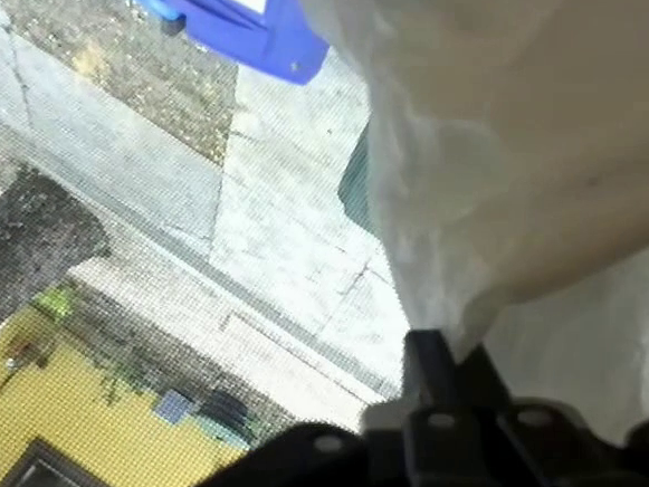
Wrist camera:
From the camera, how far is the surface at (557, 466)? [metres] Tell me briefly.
Approximately 0.111 metres.
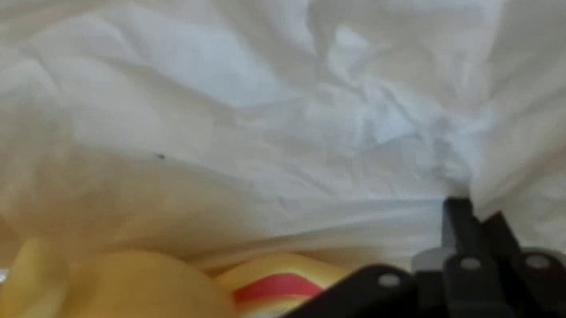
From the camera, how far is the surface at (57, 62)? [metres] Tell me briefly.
Approximately 0.137 metres.
